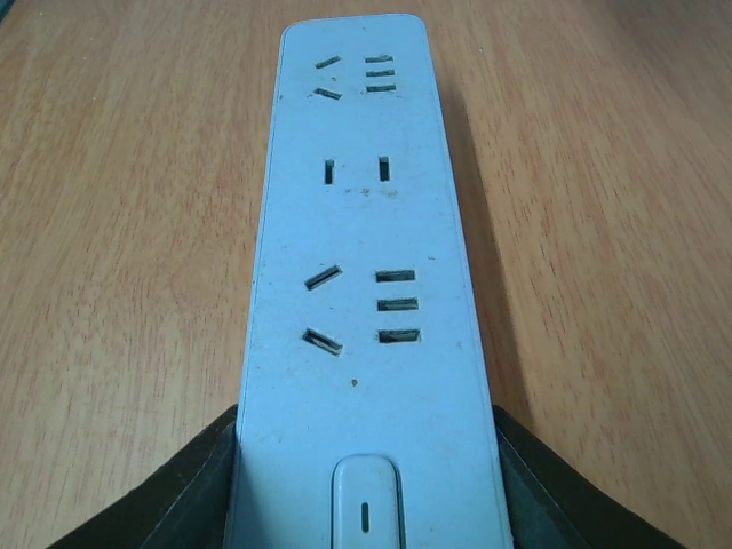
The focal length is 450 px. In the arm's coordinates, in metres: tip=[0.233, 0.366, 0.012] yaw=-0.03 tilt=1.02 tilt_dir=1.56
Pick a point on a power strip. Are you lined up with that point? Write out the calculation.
Power strip: pixel (366, 263)
Going straight down, the gripper lands at: (365, 430)
Error right in the image ≈ 0.000 m
Error up in the image ≈ 0.027 m
Image right, in the arm's axes = (cos(yaw), sin(yaw)) = (cos(-0.03), sin(-0.03)) = (1.000, -0.030)
Image up, in the arm's axes = (-sin(yaw), cos(yaw)) = (0.030, 1.000)
Move = error right · image right + error up · image up = 0.000 · (1.000, -0.030) + 0.027 · (0.030, 1.000) = (0.001, 0.027) m
New position = tip + move = (0.233, 0.366) + (0.001, 0.027) = (0.234, 0.393) m
Distance to move = √(0.001² + 0.027²) = 0.027 m
Lined up (within 0.02 m)? 0.027 ≥ 0.02, so no
